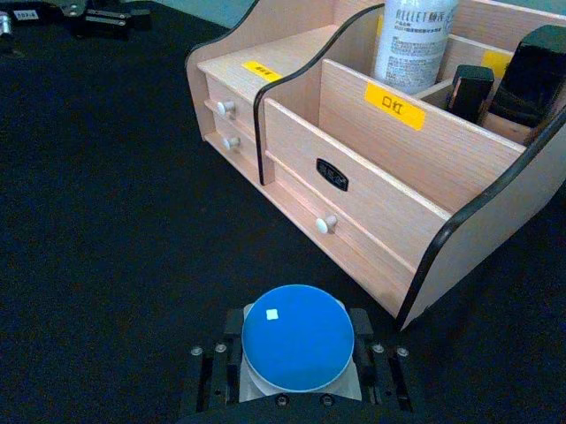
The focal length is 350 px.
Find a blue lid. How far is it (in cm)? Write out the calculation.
Location: (297, 333)
Edges: (242, 338), (353, 338)
Apparent size = 353 - 242 = 111 px
Real size ~ 4.5 cm
Distance from the camera = focal length * real size / apparent size = 350 * 4.5 / 111 = 14.2 cm
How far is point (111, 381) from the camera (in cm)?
20.8
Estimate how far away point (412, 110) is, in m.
0.222
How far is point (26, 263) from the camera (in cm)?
27.1
